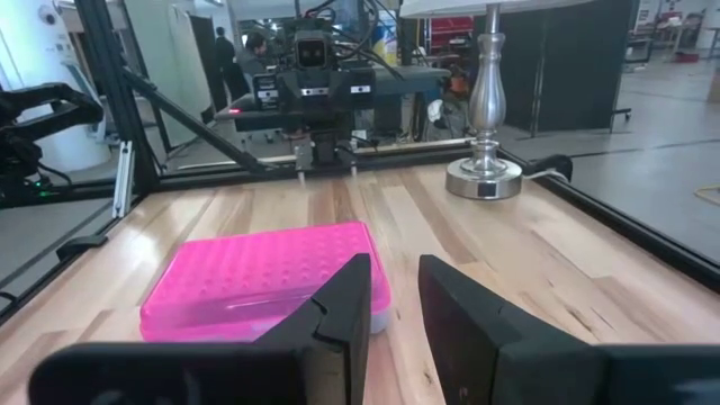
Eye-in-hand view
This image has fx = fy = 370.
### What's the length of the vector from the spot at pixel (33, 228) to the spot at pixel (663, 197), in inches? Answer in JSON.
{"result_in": 123.4}

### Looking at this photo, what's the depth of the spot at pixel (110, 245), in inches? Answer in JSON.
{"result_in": 21.0}

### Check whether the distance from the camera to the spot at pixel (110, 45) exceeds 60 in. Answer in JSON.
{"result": false}

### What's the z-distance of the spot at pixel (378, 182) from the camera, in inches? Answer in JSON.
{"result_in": 27.4}

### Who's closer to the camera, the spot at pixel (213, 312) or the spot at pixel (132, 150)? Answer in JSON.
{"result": "spot at pixel (213, 312)"}

